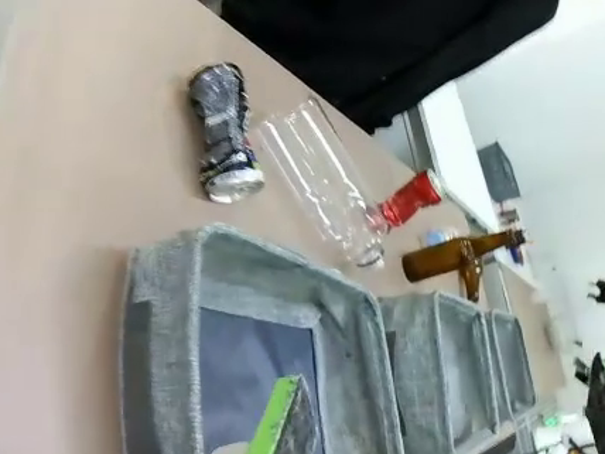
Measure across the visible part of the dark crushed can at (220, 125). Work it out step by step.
Actual size ~ 13.4 cm
Opposite edges: (208, 65), (236, 200)
Apparent size = sqrt((236 - 208)**2 + (200 - 65)**2) = 138 px
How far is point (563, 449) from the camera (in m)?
1.903
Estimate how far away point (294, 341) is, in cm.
51.7
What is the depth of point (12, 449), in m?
0.237
